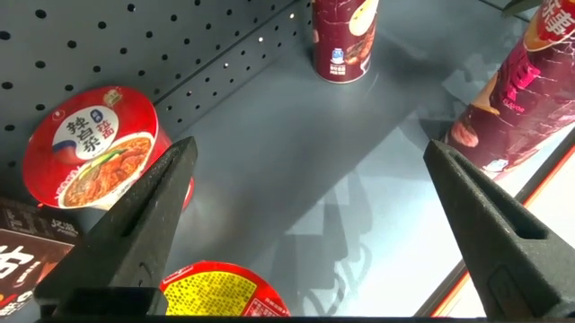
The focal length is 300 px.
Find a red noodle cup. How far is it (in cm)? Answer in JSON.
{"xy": [212, 288], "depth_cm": 15.9}
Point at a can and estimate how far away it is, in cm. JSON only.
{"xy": [101, 139], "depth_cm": 21.5}
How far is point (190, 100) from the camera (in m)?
0.315
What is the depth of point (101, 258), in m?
0.070
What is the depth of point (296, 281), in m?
0.255
